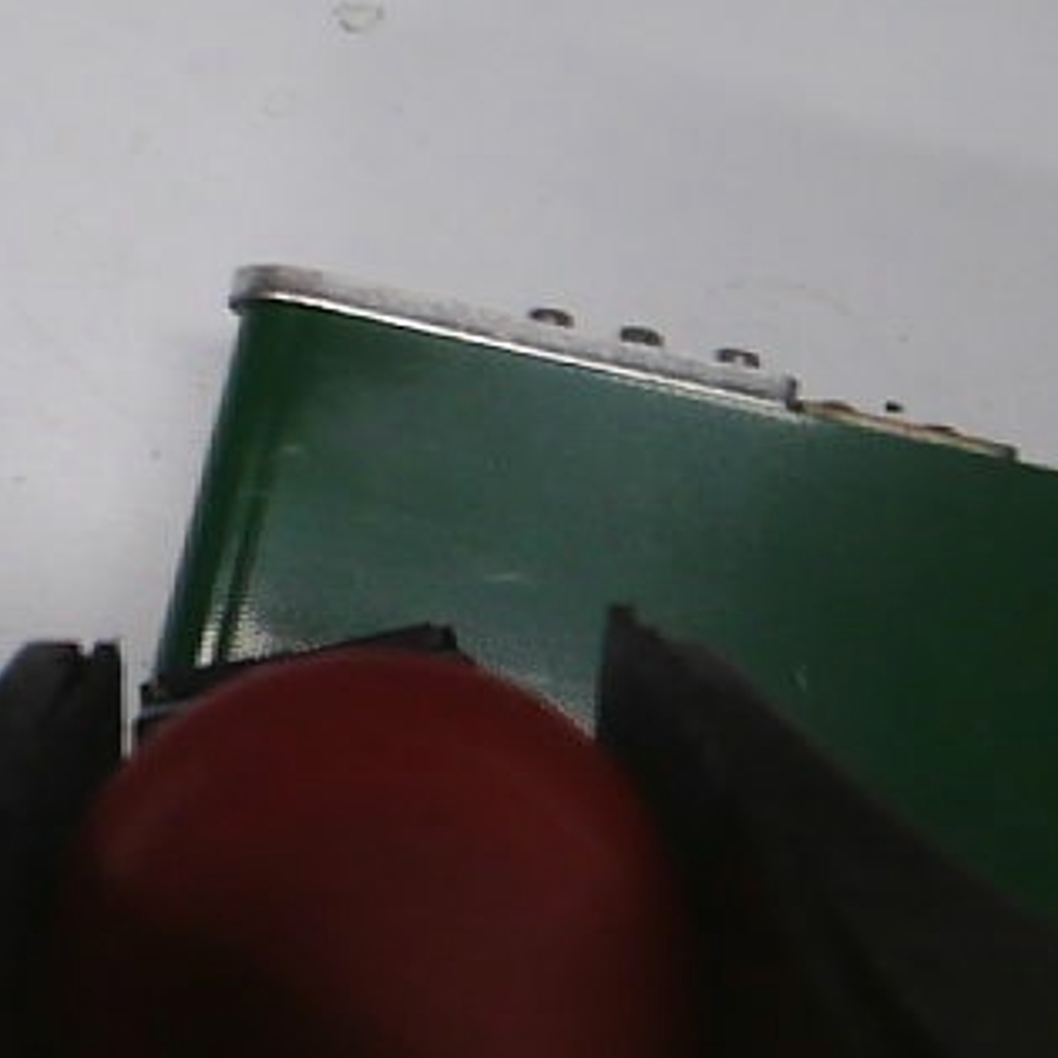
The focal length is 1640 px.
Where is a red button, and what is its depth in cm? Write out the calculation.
Location: (367, 935)
Edge pixels: (58, 950), (683, 950)
Size in the image = 683 - 58 = 625 px
Actual size ≈ 3.8 cm
Depth = focal length · actual size / size in the image = 1640 · 3.8 / 625 = 10.0 cm
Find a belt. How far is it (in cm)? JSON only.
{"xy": [888, 656], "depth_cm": 22.8}
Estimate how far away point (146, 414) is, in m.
0.298
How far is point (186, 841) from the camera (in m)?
0.100
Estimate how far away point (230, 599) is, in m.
0.224
